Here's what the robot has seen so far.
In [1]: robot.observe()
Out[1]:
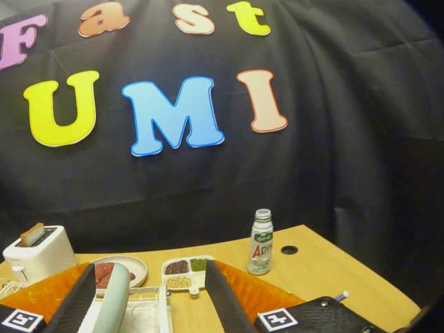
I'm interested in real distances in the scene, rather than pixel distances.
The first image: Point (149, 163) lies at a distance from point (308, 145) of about 27.3 inches.
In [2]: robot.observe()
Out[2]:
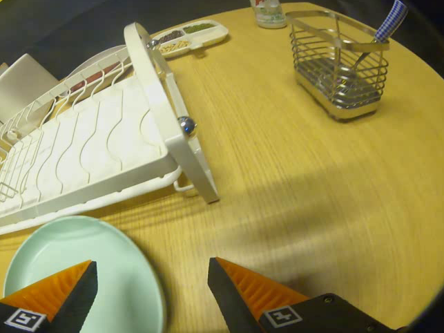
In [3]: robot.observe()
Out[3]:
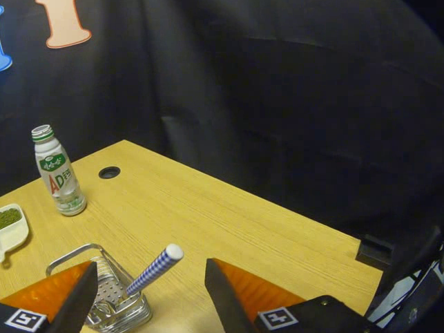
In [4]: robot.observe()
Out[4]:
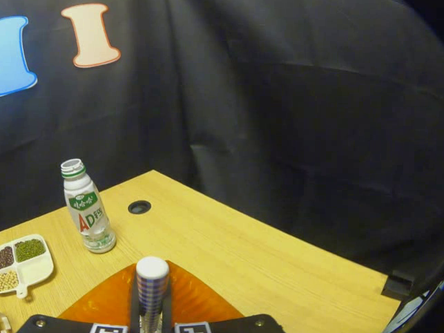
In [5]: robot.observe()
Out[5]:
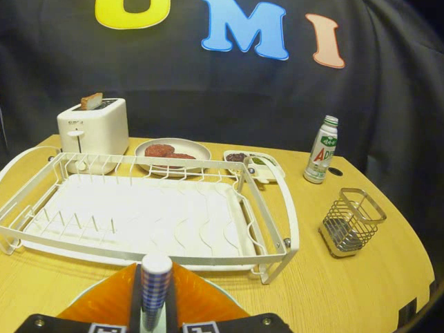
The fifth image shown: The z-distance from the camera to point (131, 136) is 29.8 inches.
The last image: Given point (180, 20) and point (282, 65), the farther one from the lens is point (282, 65).
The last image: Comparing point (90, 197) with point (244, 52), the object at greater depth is point (244, 52).
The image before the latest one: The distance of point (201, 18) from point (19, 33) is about 24.6 inches.
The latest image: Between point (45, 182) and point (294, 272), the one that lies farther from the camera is point (45, 182).
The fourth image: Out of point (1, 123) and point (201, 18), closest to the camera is point (1, 123).
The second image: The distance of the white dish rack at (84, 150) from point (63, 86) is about 5.0 inches.
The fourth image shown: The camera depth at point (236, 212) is 18.2 inches.
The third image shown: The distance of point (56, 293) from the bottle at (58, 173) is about 11.5 inches.
